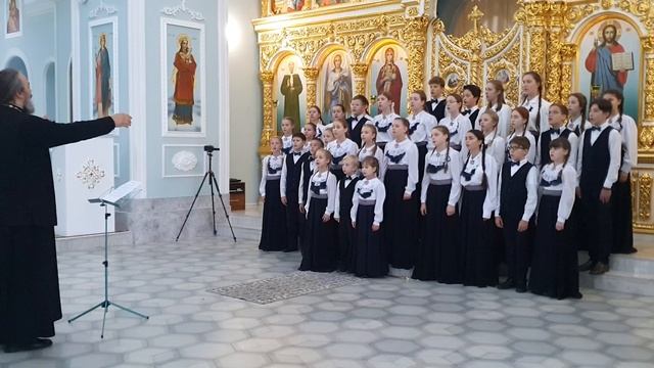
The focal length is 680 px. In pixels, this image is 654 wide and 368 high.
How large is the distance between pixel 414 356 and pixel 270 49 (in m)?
9.53

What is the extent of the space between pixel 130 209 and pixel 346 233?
4.16 meters

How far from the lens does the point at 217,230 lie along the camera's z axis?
11.4m

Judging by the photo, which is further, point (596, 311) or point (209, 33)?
point (209, 33)

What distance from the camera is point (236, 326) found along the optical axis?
18.5 feet

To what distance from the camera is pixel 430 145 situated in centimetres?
798

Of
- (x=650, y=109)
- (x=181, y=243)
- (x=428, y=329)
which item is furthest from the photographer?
(x=181, y=243)

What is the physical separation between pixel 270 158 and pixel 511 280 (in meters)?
3.95

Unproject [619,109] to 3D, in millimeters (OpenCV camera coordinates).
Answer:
(3238, -819, 7543)

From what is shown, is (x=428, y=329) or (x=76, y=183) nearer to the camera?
(x=428, y=329)

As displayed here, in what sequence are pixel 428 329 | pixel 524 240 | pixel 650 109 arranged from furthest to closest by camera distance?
1. pixel 650 109
2. pixel 524 240
3. pixel 428 329

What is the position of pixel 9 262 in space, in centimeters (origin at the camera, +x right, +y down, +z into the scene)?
(-227, 56, 487)

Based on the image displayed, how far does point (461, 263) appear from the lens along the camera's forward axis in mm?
7477

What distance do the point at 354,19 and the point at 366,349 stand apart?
8.20m

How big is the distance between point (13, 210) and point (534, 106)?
17.9ft

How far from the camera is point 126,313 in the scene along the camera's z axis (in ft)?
19.9

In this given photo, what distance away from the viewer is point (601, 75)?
30.6ft

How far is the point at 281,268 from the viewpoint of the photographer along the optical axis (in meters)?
8.39

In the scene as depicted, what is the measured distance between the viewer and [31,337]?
193 inches

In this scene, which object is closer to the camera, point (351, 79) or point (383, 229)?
point (383, 229)

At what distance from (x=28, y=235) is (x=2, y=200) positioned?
30 cm

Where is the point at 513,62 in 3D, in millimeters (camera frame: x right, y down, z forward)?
(2758, -1791, 10086)

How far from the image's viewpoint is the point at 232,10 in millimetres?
13273
